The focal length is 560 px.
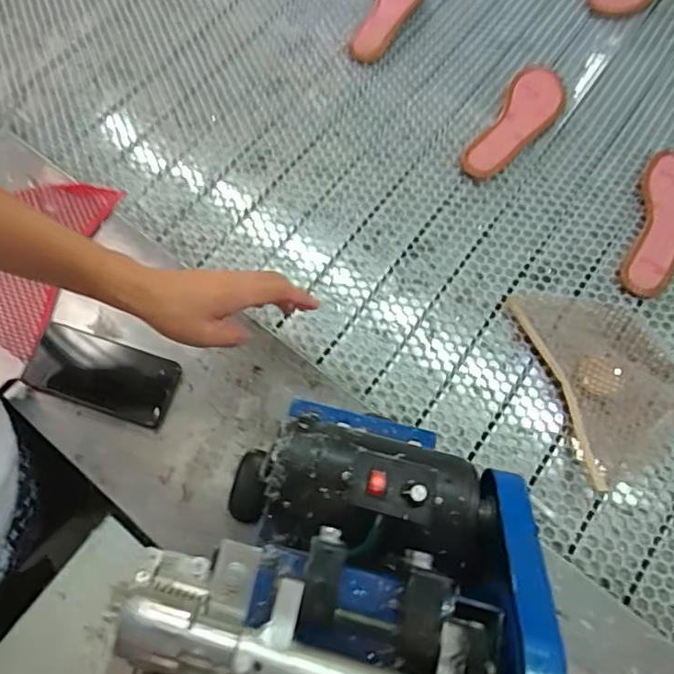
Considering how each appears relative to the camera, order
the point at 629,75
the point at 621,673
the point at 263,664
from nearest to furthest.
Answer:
the point at 263,664 < the point at 621,673 < the point at 629,75

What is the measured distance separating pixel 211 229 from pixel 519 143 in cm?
43.7

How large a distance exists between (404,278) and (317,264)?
0.361ft

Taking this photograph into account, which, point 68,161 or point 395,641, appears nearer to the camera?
point 395,641

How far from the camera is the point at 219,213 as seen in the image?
2.343ft

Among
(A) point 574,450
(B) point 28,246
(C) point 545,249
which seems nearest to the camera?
(B) point 28,246

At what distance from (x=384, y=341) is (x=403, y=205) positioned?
195 mm

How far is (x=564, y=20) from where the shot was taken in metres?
0.926

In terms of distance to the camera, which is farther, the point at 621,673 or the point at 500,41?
the point at 500,41

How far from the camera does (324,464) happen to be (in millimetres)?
454

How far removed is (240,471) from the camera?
1.962ft

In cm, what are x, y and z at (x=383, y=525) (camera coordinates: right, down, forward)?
(3.4, 14.3, 44.7)

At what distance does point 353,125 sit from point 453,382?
0.385 m

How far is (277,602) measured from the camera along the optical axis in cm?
35.6

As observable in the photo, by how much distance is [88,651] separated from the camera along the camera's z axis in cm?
53.4

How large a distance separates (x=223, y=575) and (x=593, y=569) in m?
0.416

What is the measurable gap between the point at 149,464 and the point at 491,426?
0.379 meters

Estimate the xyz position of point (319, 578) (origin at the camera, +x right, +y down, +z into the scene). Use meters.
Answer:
(-0.012, 0.150, 0.362)

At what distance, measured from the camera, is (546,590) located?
430 millimetres

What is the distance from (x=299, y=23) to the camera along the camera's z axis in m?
0.827

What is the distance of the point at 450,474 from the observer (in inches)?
18.26

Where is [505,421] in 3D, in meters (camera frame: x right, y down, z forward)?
(0.187, 0.094, 0.669)
